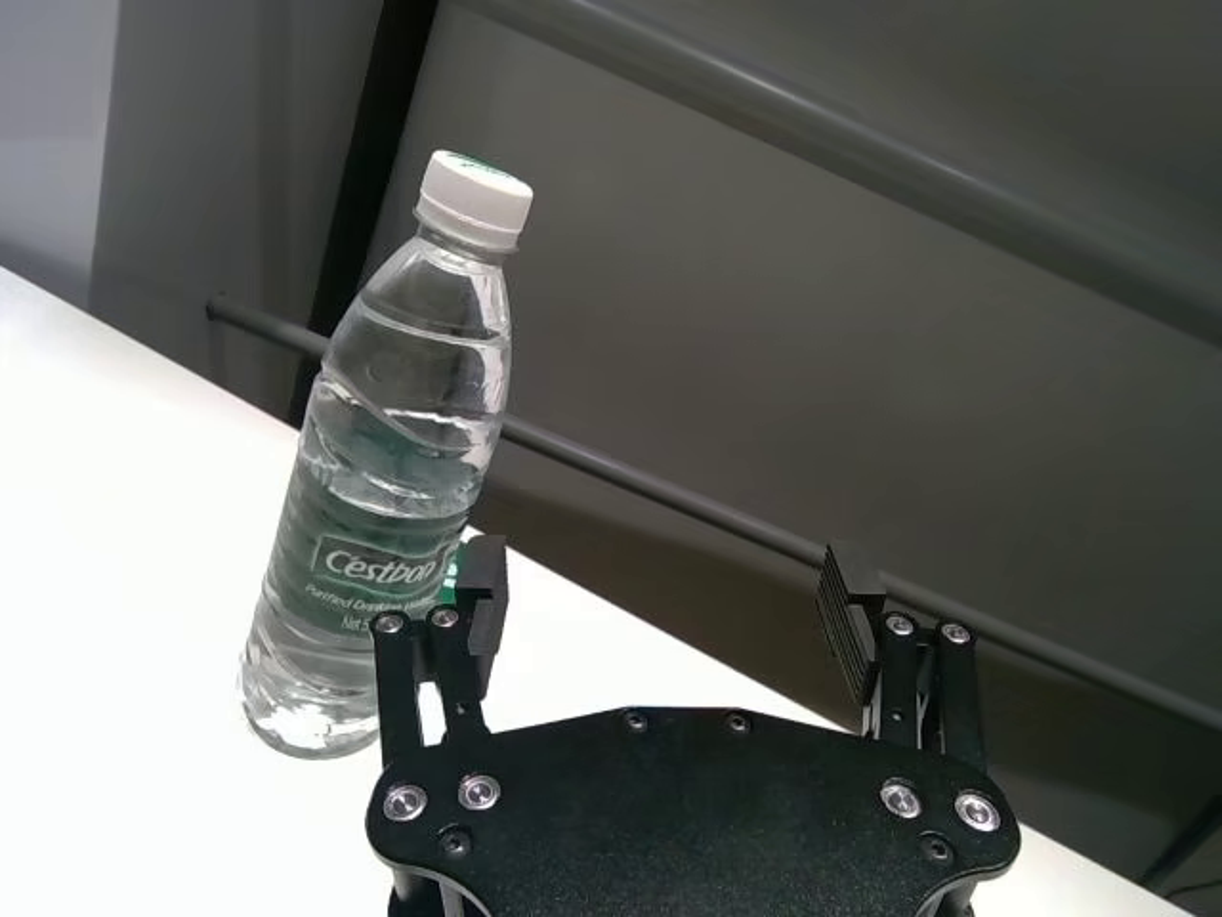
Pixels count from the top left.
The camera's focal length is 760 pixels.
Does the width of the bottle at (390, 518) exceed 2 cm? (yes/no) yes
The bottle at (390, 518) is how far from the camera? The distance between the lens and the bottle at (390, 518) is 23.0 cm.
